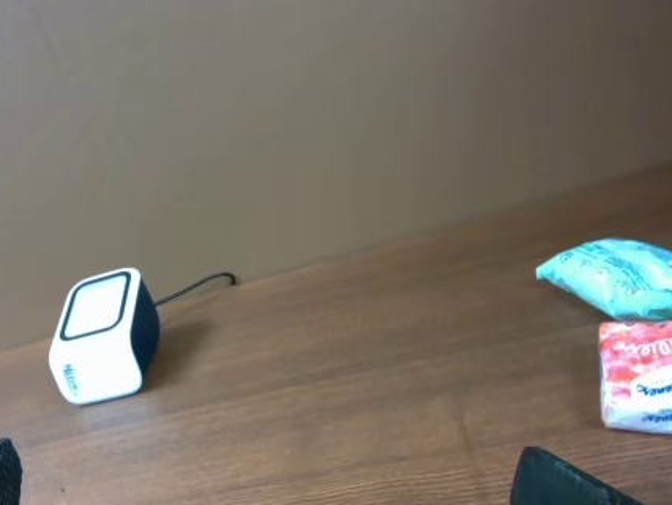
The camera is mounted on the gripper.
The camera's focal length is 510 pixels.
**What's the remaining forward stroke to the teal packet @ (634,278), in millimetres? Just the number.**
260

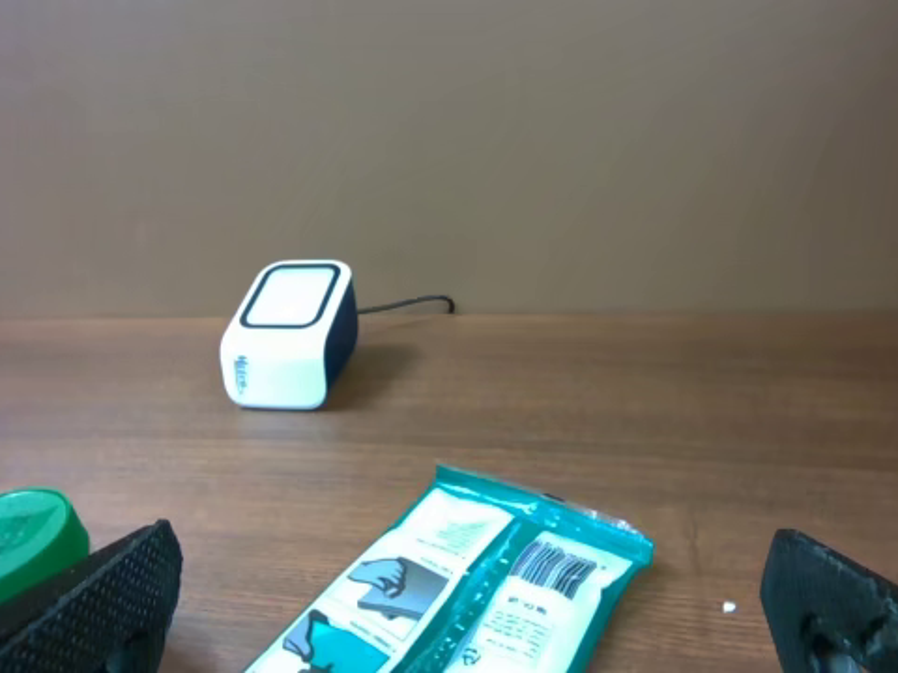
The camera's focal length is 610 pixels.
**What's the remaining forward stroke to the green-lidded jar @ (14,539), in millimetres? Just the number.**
121

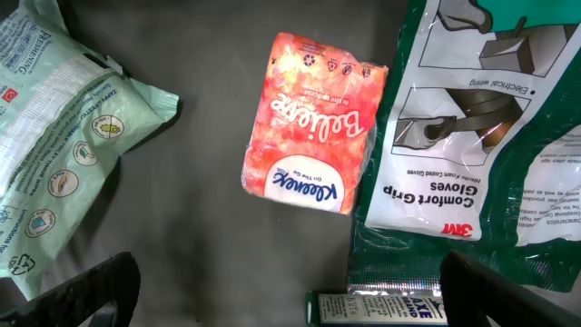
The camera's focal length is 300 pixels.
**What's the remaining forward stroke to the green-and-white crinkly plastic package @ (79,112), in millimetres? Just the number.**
49

